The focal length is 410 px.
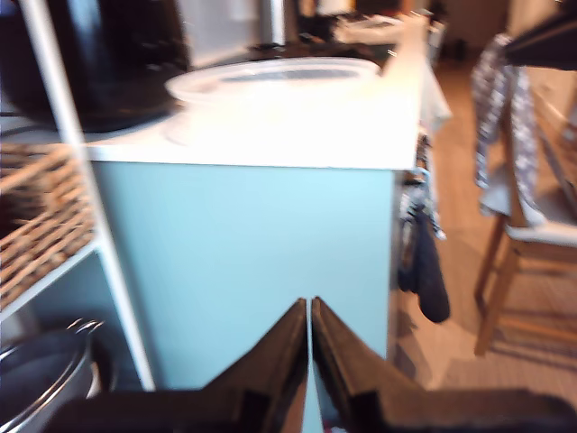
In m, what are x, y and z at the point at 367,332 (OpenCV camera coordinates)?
(0.093, 0.147, 0.554)

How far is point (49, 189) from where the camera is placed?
433mm

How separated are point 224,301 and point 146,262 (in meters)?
0.117

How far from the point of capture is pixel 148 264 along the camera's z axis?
1.806 feet

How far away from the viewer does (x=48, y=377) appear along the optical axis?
56.4 centimetres

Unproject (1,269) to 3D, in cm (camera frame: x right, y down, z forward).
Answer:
(-27.3, 4.1, 37.6)

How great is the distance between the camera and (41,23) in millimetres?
433

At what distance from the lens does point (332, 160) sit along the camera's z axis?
0.427m

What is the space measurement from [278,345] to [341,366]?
0.68 inches

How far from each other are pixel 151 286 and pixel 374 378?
538mm

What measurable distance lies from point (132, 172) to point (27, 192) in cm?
10.6

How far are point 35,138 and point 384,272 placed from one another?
457 millimetres

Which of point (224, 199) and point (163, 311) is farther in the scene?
point (163, 311)

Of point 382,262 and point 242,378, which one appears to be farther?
point 382,262

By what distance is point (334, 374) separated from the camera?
0.288 feet

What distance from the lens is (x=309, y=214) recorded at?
469mm

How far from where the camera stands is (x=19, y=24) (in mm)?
438

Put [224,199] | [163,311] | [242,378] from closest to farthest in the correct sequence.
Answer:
[242,378]
[224,199]
[163,311]

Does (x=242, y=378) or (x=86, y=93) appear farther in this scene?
(x=86, y=93)

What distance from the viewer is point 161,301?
58.2 cm

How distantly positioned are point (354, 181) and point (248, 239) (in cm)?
15.0

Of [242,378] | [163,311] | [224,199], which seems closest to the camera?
[242,378]

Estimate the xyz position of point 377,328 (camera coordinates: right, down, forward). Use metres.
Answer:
(0.106, 0.140, 0.548)
